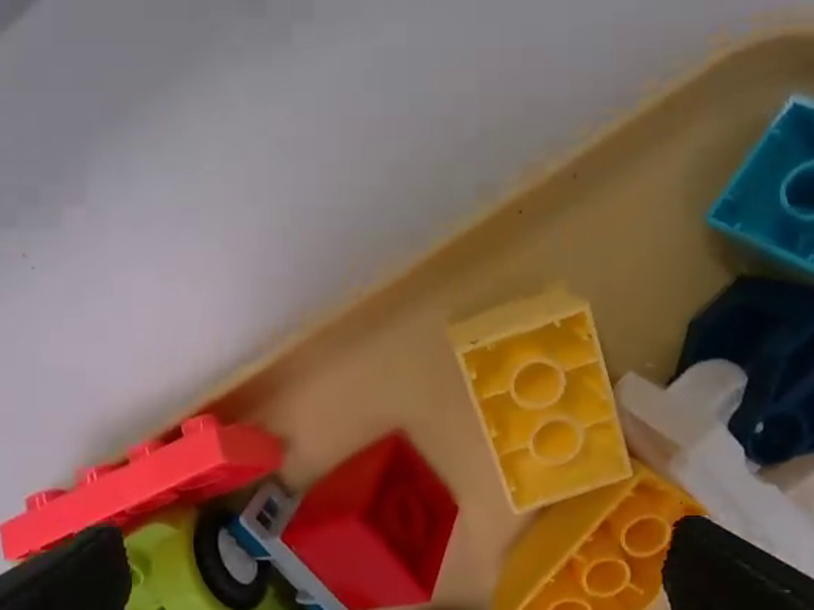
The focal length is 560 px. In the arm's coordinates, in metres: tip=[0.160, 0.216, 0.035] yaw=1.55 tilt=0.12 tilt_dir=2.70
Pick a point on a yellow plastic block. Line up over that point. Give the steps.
Yellow plastic block: at (529, 354)
Going straight down, the gripper lands at: (386, 387)
Gap right in the picture ~ 0.033 m
Gap up in the picture ~ 0.019 m
Picture right, in the arm's axes = (cos(yaw), sin(yaw)) = (cos(1.55), sin(1.55)) = (0.021, 1.000)
Picture up, in the arm's axes = (-sin(yaw), cos(yaw)) = (-1.000, 0.021)
Move = gap right * picture right + gap up * picture up = 0.033 * (0.021, 1.000) + 0.019 * (-1.000, 0.021) = (-0.018, 0.033) m
Goal = tip + move = (0.160, 0.216) + (-0.018, 0.033) = (0.142, 0.249) m
Distance to move = sqrt((-0.018)**2 + 0.033**2) = 0.038 m
Already lined up (within 0.02 m)? 0.038 >= 0.02, so no
